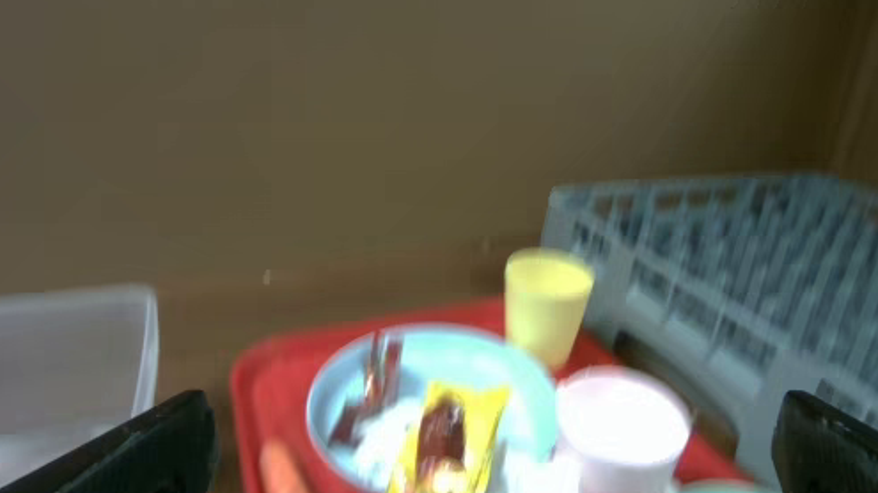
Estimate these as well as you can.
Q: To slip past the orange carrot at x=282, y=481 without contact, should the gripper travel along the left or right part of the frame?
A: right
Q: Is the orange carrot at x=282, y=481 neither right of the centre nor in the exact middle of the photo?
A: yes
